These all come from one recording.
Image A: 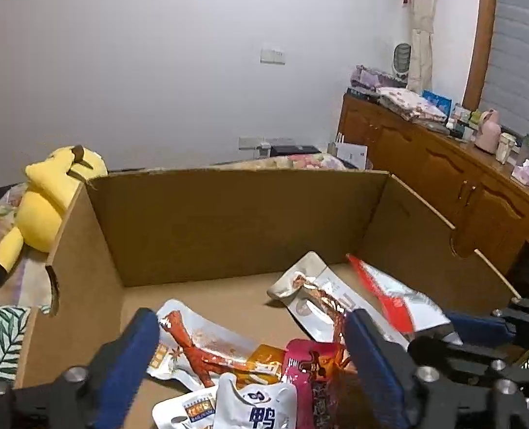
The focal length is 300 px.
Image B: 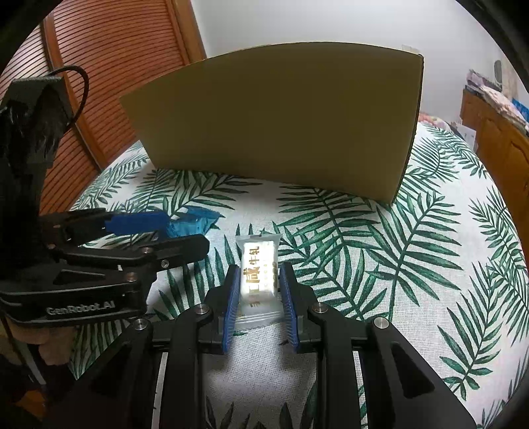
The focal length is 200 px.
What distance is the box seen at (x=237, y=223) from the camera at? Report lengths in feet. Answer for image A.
The box seen at (x=237, y=223) appears at a camera distance of 0.9 ft.
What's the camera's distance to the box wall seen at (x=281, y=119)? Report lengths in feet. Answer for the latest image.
The box wall seen at (x=281, y=119) sits 0.4 ft from the camera.
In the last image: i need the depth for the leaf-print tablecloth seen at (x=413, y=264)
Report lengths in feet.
The picture puts the leaf-print tablecloth seen at (x=413, y=264) at a depth of 0.4 ft.
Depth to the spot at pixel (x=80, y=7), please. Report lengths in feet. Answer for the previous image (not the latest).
The spot at pixel (x=80, y=7) is at a depth of 3.7 ft.
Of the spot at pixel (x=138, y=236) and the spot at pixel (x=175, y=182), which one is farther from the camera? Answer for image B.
Comparing the spot at pixel (x=175, y=182) with the spot at pixel (x=138, y=236), the object at greater depth is the spot at pixel (x=175, y=182).
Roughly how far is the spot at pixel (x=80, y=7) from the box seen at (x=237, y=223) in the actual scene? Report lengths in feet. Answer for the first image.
Straight-line distance, the spot at pixel (x=80, y=7) to the box seen at (x=237, y=223): 5.7 ft.
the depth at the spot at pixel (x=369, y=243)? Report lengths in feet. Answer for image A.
The range from the camera to the spot at pixel (x=369, y=243) is 1.1 ft.
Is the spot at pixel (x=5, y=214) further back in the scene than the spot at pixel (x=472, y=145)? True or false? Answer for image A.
false
